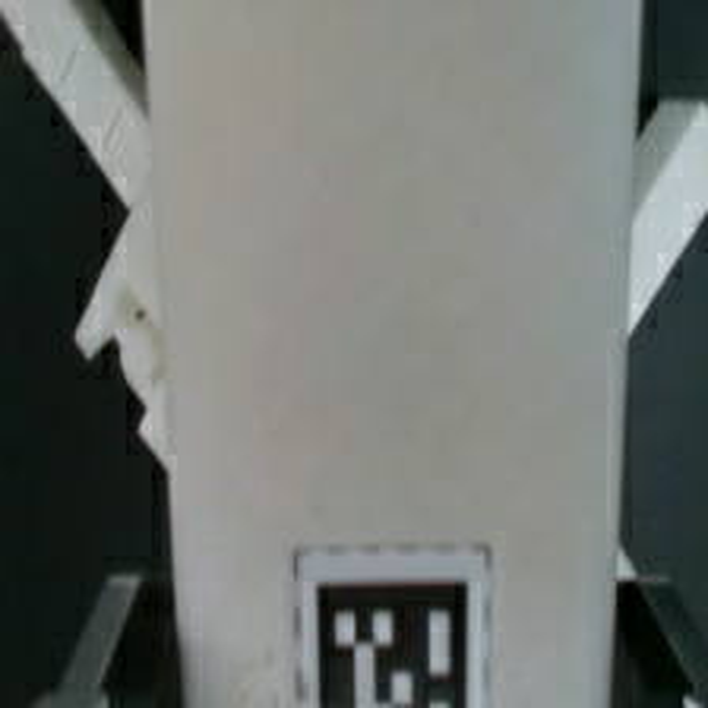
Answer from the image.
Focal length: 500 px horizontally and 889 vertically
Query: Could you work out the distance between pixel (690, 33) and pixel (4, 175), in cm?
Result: 30.6
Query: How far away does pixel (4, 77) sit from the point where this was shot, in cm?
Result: 21.8
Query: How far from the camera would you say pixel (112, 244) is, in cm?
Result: 23.1
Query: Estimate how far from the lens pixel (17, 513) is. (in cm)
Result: 25.1
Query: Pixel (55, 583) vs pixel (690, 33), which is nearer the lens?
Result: pixel (690, 33)
